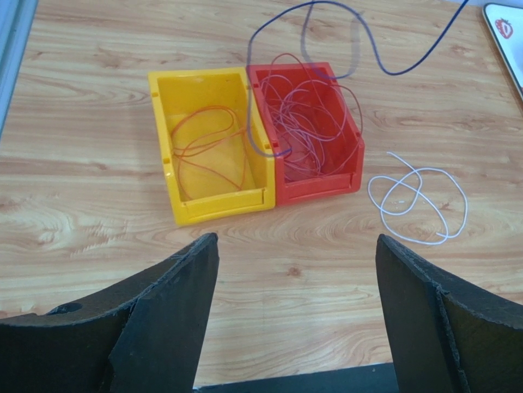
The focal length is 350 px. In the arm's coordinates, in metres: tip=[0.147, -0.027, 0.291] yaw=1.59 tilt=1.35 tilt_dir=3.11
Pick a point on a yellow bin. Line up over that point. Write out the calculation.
Yellow bin: pixel (219, 204)
Going straight down, the gripper lands at: (238, 326)
Gap right in the image ≈ -0.037 m
Gap up in the image ≈ 0.129 m
Image right, in the arm's axes = (cos(yaw), sin(yaw)) = (cos(1.59), sin(1.59)) = (-0.019, 1.000)
Image up, in the arm's axes = (-sin(yaw), cos(yaw)) = (-1.000, -0.019)
Move = gap right × image right + gap up × image up = -0.037 × (-0.019, 1.000) + 0.129 × (-1.000, -0.019) = (-0.128, -0.039) m
New position = tip + move = (0.147, -0.027) + (-0.128, -0.039) = (0.019, -0.066) m
Distance to move = √((-0.128)² + (-0.039)²) = 0.134 m
Lined up before the move (within 0.02 m)? 0.134 ≥ 0.02, so no
